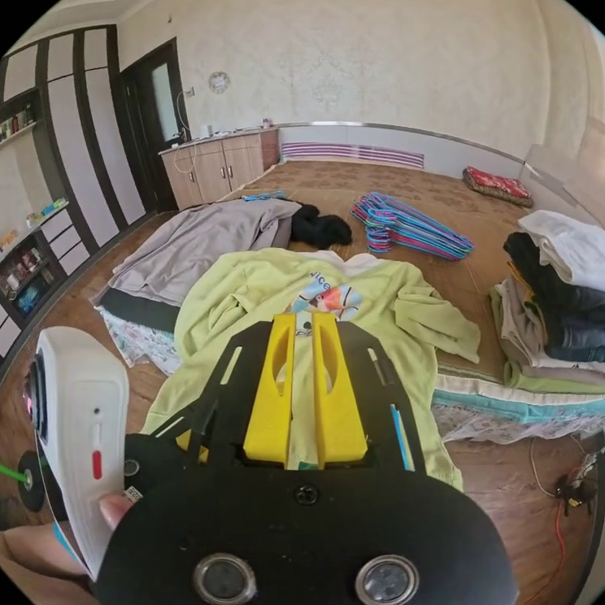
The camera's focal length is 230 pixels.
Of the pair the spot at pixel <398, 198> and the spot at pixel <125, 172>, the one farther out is the spot at pixel <125, 172>.
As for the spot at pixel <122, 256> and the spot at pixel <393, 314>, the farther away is the spot at pixel <122, 256>.
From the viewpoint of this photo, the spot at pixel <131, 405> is 1.11 metres away.
